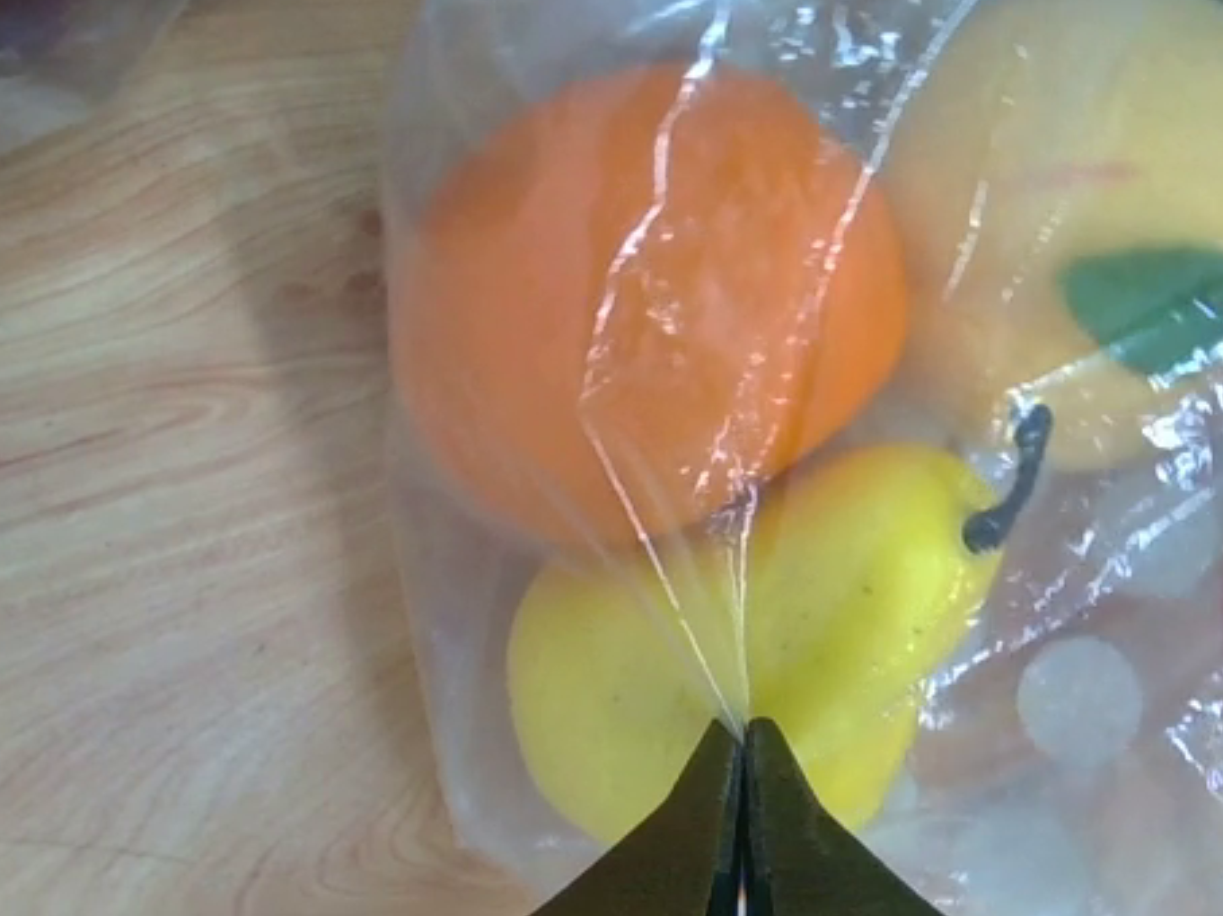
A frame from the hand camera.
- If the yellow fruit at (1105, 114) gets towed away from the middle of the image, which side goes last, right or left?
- Left.
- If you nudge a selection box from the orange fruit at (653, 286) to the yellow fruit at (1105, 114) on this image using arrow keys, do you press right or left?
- Right.
